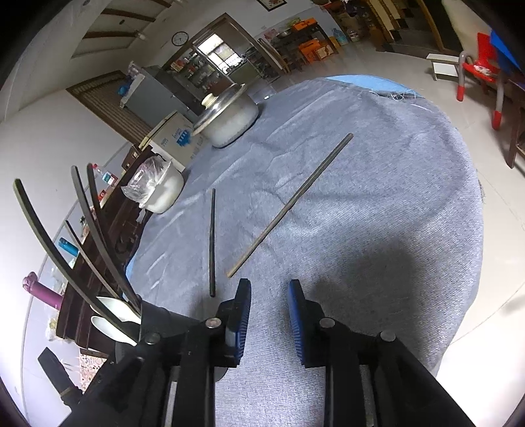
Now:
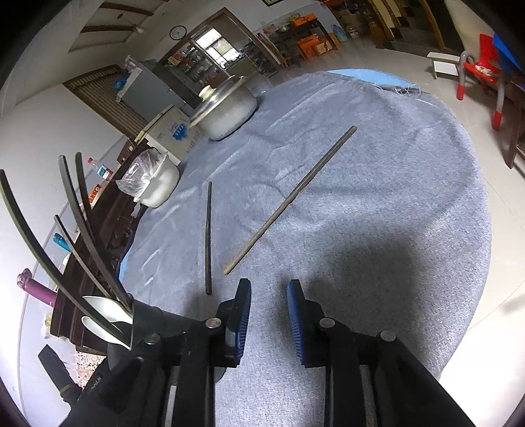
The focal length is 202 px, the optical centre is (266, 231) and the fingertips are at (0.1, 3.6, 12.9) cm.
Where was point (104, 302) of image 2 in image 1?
[113, 302]
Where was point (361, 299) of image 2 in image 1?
[355, 300]
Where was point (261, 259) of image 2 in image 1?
[262, 263]
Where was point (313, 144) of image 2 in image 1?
[312, 151]
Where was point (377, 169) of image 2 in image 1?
[372, 175]
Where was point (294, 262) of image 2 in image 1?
[292, 266]
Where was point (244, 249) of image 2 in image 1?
[246, 253]
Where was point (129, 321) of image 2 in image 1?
[138, 321]
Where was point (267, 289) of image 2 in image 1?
[268, 291]
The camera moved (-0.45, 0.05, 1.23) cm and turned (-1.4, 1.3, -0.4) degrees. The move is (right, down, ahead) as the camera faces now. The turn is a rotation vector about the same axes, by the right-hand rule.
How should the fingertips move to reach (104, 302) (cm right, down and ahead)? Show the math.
Match in image 1: (113, 302)
Lens distortion: too large to triangulate
Estimated depth ≈ 13.7 cm
Right of the camera ≈ -15.4 cm
Down from the camera ≈ 6.7 cm
Offset = (right, down, depth) - fingertips = (-15.4, 6.7, 13.7) - (0.1, 3.6, 12.9) = (-15.5, 3.1, 0.8) cm
Between the fingers? no
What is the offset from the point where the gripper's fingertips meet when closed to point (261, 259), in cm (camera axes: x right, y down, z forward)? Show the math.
Match in image 1: (262, 263)
Lens distortion: small
Without the rotation = (262, 263) rotated by (1.4, -1.3, 0.4) degrees = (257, 258)
Parallax in x = 257 - 261 = -4 px, too small to triangulate
Estimated depth ≈ 21.0 cm
Right of the camera = (x - centre x) · depth / focal length = (261 - 266) · 21.0 / 202 = -0.5 cm
Down from the camera = (y - centre y) · depth / focal length = (259 - 231) · 21.0 / 202 = 2.9 cm
Offset = (right, down, depth) - fingertips = (-0.5, 2.9, 21.0) - (0.1, 3.6, 12.9) = (-0.6, -0.7, 8.1) cm
Between the fingers? no
